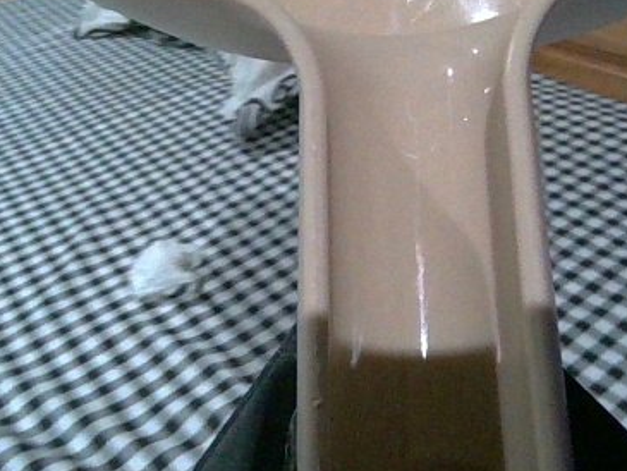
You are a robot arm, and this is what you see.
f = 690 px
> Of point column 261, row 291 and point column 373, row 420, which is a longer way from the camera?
point column 261, row 291
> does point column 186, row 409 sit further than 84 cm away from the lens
no
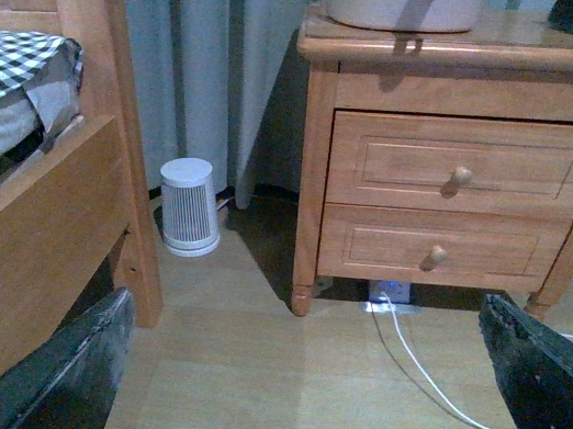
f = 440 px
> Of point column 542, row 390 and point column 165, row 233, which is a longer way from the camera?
point column 165, row 233
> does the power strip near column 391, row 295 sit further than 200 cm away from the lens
no
